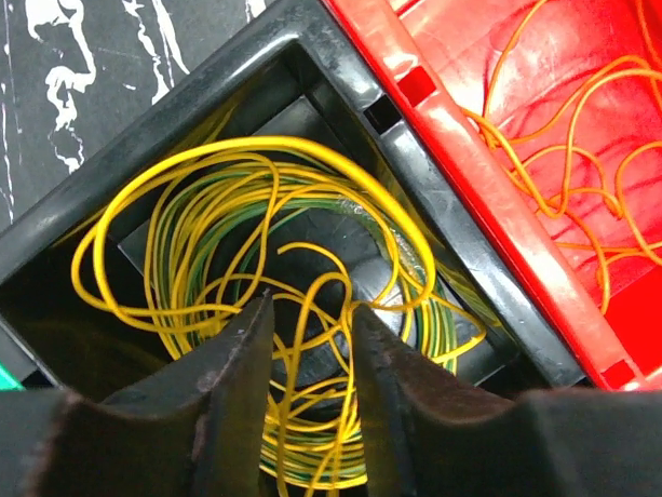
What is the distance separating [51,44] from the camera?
0.177m

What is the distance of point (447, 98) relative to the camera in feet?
0.349

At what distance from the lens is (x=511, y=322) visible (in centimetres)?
12.0

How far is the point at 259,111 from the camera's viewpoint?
151mm

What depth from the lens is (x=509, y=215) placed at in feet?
0.366

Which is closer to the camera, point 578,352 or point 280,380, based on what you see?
point 578,352

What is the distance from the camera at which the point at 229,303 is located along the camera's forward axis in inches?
7.45

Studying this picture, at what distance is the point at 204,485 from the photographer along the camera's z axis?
0.069m

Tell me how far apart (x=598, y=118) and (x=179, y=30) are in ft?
0.541

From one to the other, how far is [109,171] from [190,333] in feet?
0.238

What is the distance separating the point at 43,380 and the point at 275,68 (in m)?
0.100

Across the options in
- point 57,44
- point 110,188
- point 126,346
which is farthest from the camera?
point 57,44

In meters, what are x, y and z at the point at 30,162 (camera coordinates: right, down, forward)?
(-0.122, -0.035, 0.185)

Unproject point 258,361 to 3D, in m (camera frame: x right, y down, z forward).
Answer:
(-0.020, 0.031, 0.127)

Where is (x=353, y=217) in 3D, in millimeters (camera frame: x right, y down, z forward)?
(9, -12, 184)

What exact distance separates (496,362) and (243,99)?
0.500 ft

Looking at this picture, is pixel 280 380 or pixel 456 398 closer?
pixel 456 398

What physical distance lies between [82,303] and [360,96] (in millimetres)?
108

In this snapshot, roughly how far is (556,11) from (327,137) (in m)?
0.096

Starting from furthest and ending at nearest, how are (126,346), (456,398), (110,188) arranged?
1. (126,346)
2. (110,188)
3. (456,398)

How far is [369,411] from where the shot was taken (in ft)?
0.368

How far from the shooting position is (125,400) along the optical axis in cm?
6.9
